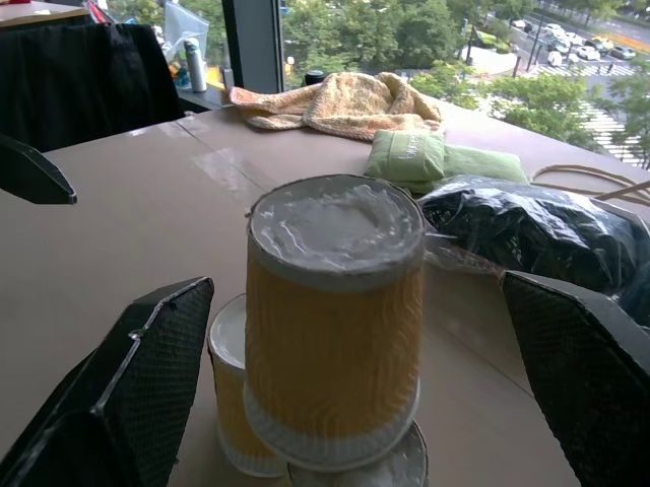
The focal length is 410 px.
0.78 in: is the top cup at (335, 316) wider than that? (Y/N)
Y
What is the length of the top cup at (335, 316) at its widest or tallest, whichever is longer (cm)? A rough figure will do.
8 cm
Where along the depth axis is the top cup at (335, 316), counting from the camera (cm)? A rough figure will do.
9 cm
